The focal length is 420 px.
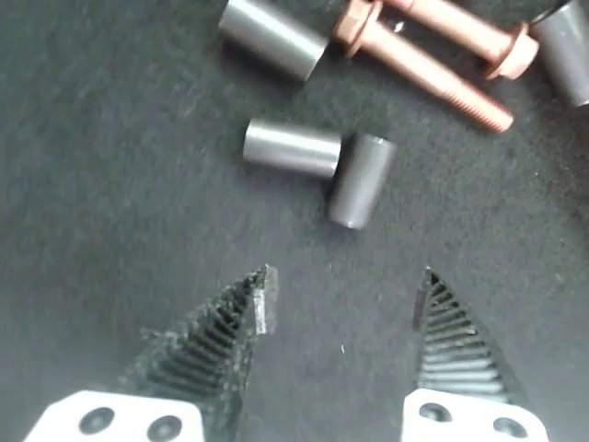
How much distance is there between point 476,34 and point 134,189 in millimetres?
145

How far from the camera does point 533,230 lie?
18.1 cm

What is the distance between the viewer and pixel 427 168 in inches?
6.88

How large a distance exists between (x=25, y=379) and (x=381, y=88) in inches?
8.30

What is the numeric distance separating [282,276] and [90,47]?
0.399 ft

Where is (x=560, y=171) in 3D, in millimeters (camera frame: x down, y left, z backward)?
(-18, -113, -175)

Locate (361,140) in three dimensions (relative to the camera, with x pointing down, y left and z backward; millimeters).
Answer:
(-29, -27, -160)

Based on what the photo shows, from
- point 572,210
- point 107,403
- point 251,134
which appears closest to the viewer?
point 107,403

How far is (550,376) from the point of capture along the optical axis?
0.653 ft

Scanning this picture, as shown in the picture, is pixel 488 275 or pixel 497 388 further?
pixel 488 275

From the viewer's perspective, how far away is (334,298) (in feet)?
0.62

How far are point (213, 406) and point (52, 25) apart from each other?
0.16 metres

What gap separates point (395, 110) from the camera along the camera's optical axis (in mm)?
169

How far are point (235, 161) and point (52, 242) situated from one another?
0.289ft

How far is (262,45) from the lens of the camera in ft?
0.47

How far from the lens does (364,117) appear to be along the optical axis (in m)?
0.17

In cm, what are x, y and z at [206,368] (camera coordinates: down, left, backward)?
(3.3, 1.8, -8.9)

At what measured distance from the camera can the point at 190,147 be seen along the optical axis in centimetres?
17.3

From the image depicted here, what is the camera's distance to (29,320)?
0.630ft

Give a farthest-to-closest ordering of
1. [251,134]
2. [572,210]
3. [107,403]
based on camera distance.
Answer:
[572,210] > [251,134] > [107,403]

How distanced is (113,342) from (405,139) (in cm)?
16.0

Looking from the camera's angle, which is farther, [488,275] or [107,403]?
[488,275]
